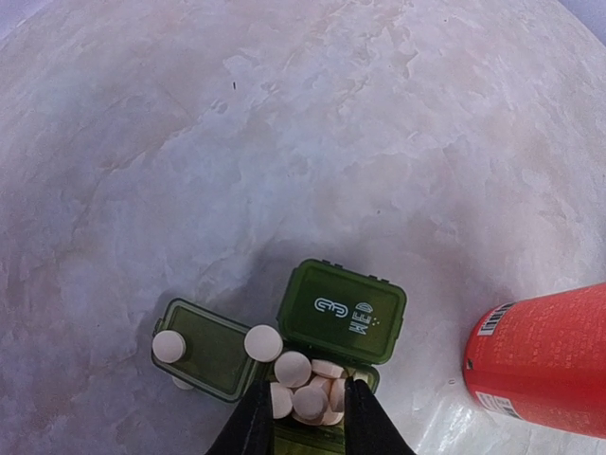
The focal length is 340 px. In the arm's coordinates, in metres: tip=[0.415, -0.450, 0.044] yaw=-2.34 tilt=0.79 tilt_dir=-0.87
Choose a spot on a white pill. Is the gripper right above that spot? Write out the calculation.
White pill: at (263, 345)
Where the gripper would land: (306, 391)
Offset right in the image: about -0.013 m
Offset up in the image: about 0.015 m
Image right, in the arm's axes = (cos(yaw), sin(yaw)) = (cos(-2.34), sin(-2.34)) = (-0.696, -0.718)
Image up, in the arm's axes = (-sin(yaw), cos(yaw)) = (0.718, -0.696)
Move = offset right * image right + offset up * image up = -0.013 * (-0.696, -0.718) + 0.015 * (0.718, -0.696) = (0.020, -0.001) m
New position = tip + move = (0.415, -0.450) + (0.020, -0.001) = (0.435, -0.451) m
Length of the move = sqrt(0.020^2 + (-0.001)^2) = 0.02002 m
Lined up (within 0.02 m)? 0.02002 >= 0.02, so no
